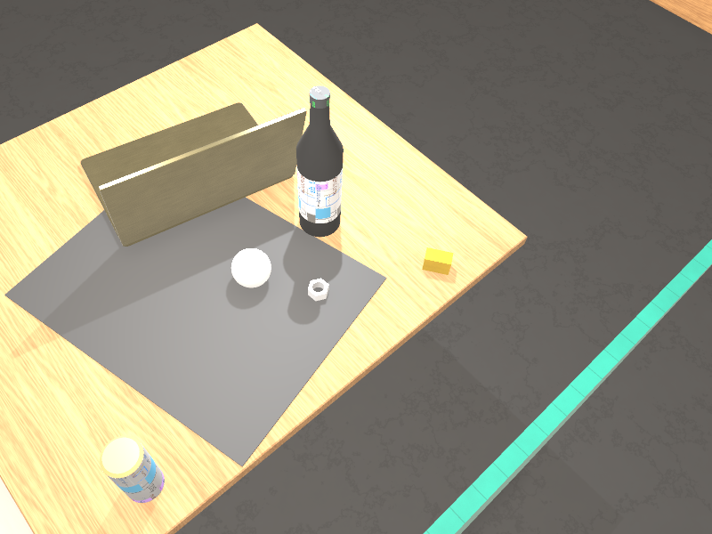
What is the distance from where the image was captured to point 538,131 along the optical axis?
2530 mm

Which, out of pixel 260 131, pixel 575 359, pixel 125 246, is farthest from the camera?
pixel 575 359

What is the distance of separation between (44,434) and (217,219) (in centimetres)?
45.5

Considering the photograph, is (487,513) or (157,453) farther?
(487,513)

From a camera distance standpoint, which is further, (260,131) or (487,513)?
(487,513)

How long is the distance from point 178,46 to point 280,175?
1.84 m

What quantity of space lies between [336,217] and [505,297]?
111.7 centimetres

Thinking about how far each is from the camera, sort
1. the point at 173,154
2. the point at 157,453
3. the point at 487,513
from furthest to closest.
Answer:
the point at 487,513 → the point at 173,154 → the point at 157,453

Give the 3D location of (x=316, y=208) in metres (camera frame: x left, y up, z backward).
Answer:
(0.068, 0.100, -1.069)

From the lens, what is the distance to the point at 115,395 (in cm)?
95.4

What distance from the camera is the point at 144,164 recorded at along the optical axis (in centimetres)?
119.8

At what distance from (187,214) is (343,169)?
31.8 centimetres

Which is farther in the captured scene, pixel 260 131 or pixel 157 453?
pixel 260 131

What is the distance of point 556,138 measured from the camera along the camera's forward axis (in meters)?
2.51

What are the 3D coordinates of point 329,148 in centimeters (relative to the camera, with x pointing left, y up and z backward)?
(4.1, 18.5, -97.1)

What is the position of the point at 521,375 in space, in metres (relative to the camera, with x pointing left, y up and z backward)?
(-0.512, -0.334, -1.923)

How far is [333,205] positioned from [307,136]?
149mm

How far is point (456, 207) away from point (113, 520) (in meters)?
0.78

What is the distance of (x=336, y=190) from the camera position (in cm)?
104.9

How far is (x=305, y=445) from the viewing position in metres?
1.77

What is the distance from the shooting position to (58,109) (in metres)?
2.47

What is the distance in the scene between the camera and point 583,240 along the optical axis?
222.7 centimetres

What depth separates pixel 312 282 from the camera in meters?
1.06
